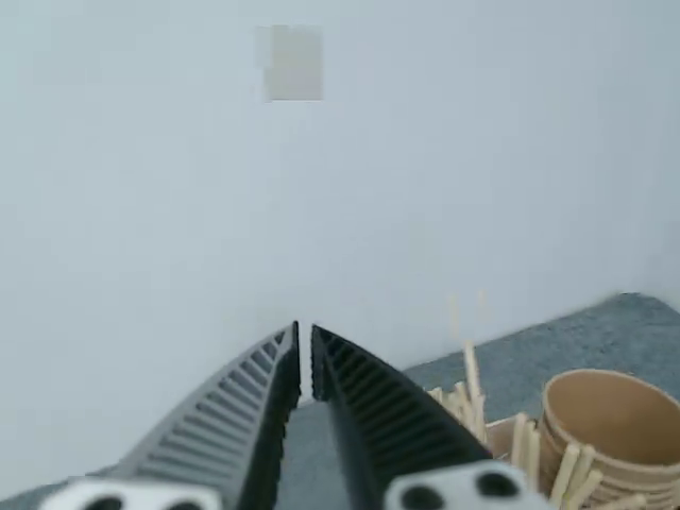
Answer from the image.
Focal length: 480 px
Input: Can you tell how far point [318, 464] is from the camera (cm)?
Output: 46.3
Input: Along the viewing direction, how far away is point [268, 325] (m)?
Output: 0.502
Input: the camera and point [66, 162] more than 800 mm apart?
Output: No
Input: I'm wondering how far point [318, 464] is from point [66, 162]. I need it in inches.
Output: 13.5
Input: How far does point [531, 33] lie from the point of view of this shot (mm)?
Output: 498
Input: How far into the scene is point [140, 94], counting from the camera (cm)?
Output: 36.7
